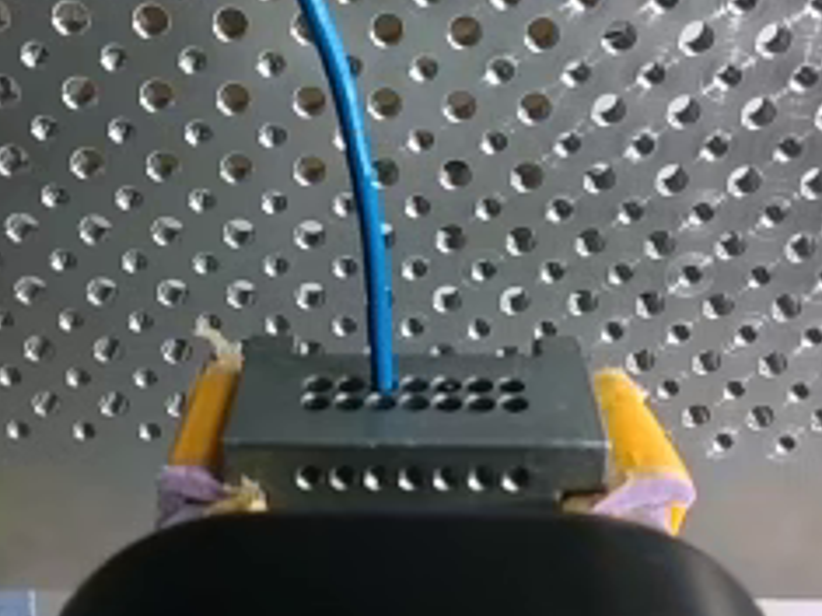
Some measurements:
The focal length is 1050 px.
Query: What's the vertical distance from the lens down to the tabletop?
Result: 26.5 cm
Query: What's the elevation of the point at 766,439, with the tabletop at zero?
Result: 0.0 cm
